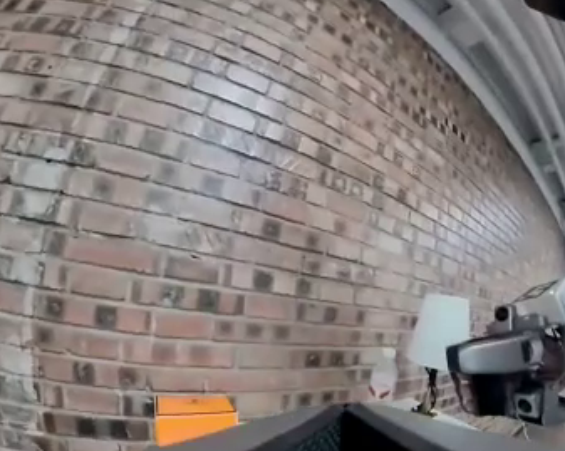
[request] I need to know which of the spot at pixel column 466, row 121 and the spot at pixel column 339, row 232 is farther from the camera.
[reply] The spot at pixel column 466, row 121
[request] With the orange box at column 193, row 419 as zero, what's the depth of the spot at pixel column 455, row 180? Roughly is fine. Not visible? Then just say "unknown".
[reply] 24 inches
[request] Point to a brick wall, then give the depth in inches. Not visible? Then just say "unknown".
[reply] column 131, row 193, 18 inches
[request] Range to the spot at pixel column 341, row 284? Roughly is fine.
[reply] 24 inches
